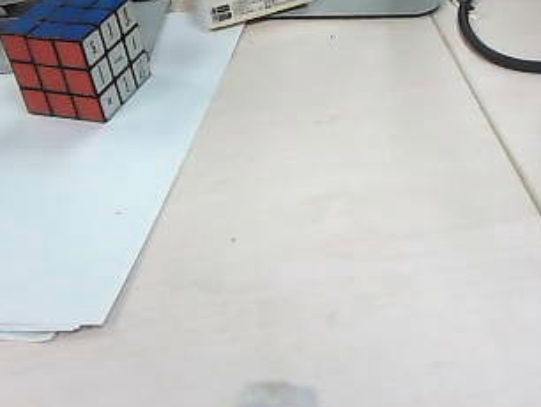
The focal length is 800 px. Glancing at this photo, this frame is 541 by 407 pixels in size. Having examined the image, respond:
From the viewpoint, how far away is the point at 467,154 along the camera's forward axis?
415 mm

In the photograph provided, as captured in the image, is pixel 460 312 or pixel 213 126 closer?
pixel 460 312

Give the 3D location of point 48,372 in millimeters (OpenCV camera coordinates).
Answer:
(-91, 69, 347)

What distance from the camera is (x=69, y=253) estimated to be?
1.313ft

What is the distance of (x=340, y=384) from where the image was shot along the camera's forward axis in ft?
1.048

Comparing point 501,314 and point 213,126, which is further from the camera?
point 213,126

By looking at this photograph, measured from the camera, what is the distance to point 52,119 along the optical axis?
19.66 inches

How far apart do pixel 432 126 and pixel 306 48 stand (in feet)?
0.402

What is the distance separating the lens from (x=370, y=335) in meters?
0.336

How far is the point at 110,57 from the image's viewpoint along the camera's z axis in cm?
47.9

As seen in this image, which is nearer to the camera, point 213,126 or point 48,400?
point 48,400

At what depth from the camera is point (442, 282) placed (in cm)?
35.1

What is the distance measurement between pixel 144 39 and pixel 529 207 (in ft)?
0.997

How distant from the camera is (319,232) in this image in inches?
15.21

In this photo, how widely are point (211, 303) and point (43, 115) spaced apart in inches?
8.10

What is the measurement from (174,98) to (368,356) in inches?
9.20

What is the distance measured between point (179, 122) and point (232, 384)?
19.4cm

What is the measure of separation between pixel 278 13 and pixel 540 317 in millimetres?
313

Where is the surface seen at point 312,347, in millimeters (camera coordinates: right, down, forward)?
(17, 58, 335)

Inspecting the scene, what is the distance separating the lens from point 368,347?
331mm

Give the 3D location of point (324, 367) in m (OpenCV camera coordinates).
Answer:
(0.022, 0.064, 0.327)
